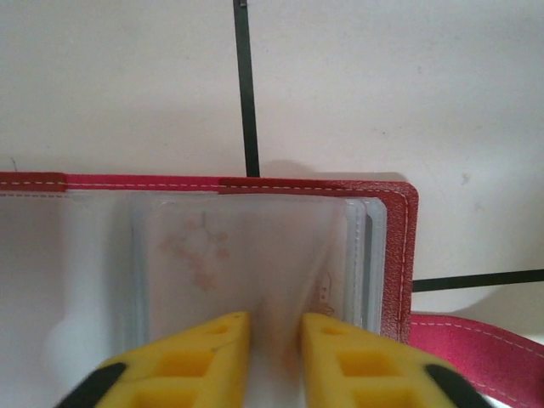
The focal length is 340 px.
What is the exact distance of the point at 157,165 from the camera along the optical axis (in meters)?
0.098

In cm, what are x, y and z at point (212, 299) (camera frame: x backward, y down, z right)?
(-9.1, 2.5, -1.6)

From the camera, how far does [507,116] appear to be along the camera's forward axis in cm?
10.0

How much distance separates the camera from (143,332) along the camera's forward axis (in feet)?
0.300

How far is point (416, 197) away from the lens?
3.93 inches

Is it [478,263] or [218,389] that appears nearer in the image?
[218,389]

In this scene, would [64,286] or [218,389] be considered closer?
[218,389]

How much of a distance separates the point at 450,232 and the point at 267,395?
0.073 metres

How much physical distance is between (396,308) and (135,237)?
7.8 cm

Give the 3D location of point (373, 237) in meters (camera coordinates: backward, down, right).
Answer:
(-0.094, 0.009, 0.029)

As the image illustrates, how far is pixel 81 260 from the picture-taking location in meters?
0.092

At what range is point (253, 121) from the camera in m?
0.098

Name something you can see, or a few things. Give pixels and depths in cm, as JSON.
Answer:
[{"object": "translucent sleeve page", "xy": [272, 280], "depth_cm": 9.1}, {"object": "worktop", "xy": [382, 86], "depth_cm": 9.8}]

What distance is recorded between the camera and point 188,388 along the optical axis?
58 millimetres

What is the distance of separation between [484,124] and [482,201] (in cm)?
2.3

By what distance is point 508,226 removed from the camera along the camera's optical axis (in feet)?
0.340

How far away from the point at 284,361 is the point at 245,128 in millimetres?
67

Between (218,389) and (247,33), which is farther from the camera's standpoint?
(247,33)
